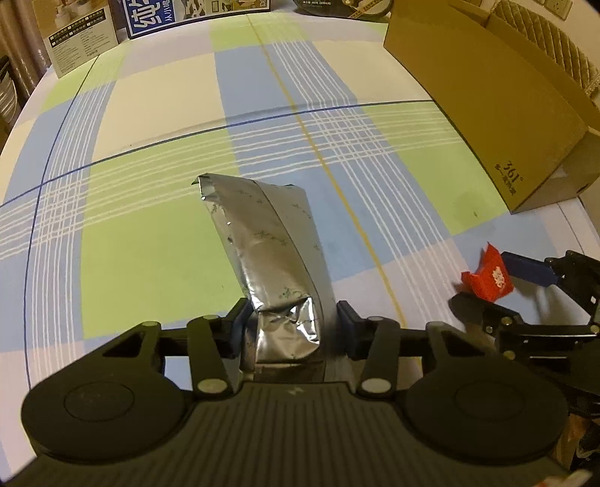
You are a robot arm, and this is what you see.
Q1. Please report the distance between the lens and the spot at pixel (466,67). Answer in cm.
A1. 22.1

Q2. how much further back is the spot at pixel (141,105) compared to the spot at pixel (402,319)
Answer in cm.
A2. 8.7

Q3. How far away from the viewer does the spot at pixel (476,218) sit in cm?
A3. 21.8

Q4. how far away is the spot at pixel (438,456) from the camera in this shot
Answer in cm.
A4. 3.6

Q5. Give the depth of the spot at pixel (431,136) relative to the camera. Answer in cm.
A5. 26.5

Q6. Could you estimate how far the spot at pixel (314,101) is from the camera in cm?
A6. 27.3

Q7. In the actual world, the spot at pixel (402,319) is how far from the spot at pixel (314,101) in cm?
A7. 23.0

Q8. Could you work out the distance between the spot at pixel (476,218) and the spot at pixel (431,136) in cm?
A8. 10.5

